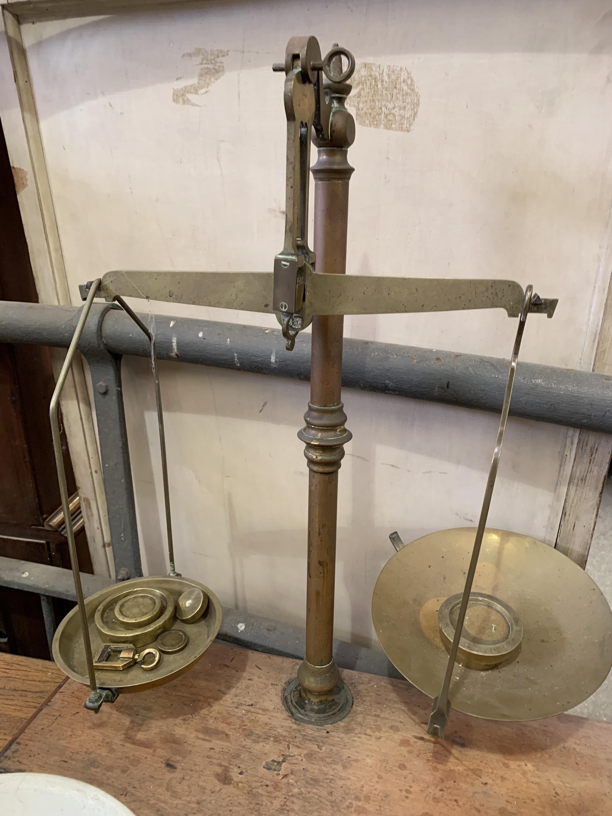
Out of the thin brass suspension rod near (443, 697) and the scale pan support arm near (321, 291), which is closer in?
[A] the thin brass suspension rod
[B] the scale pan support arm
B

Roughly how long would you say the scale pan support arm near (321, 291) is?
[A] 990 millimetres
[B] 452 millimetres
B

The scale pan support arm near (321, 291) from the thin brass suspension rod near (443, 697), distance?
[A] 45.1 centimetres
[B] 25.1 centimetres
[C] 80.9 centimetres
A

